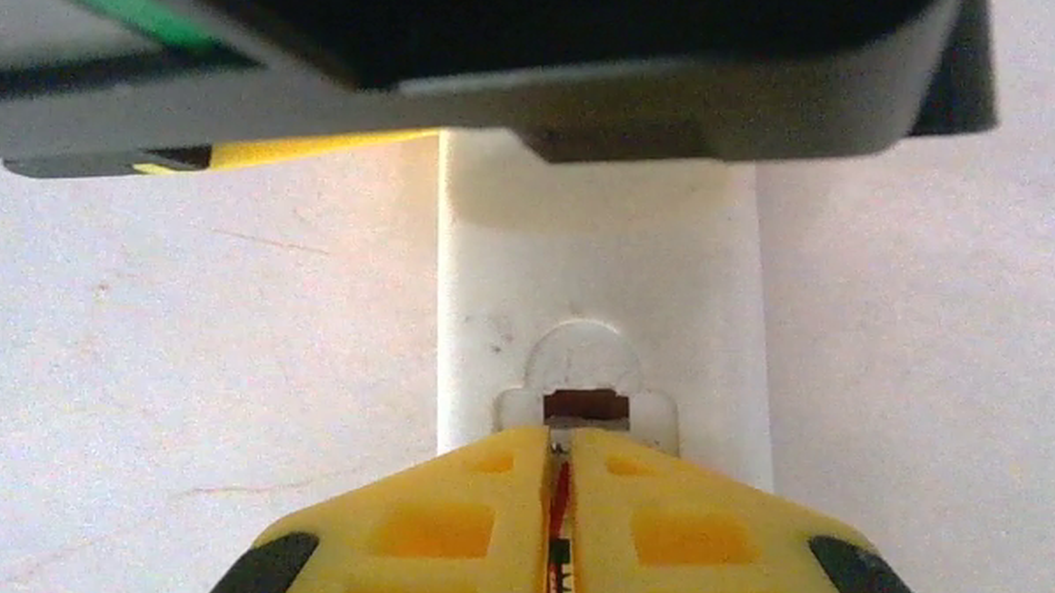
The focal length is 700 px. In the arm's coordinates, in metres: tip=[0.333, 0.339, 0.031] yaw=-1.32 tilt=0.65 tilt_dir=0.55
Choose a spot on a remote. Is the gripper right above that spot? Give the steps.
Remote: pixel (602, 277)
Spot straight below the gripper: (588, 431)
Gap right in the picture ≈ 0.006 m
Gap up in the picture ≈ 0.024 m
Picture right, in the arm's axes = (cos(yaw), sin(yaw)) = (cos(-1.32), sin(-1.32)) = (0.248, -0.969)
Picture up, in the arm's axes = (-sin(yaw), cos(yaw)) = (0.969, 0.248)
Move = gap right * picture right + gap up * picture up = 0.006 * (0.248, -0.969) + 0.024 * (0.969, 0.248) = (0.025, 0.000) m
Target = tip + move = (0.333, 0.339) + (0.025, 0.000) = (0.358, 0.339) m
Distance to move = sqrt(0.025^2 + 0.000^2) = 0.025 m
Lined up (within 0.02 m)? 0.025 >= 0.02, so no
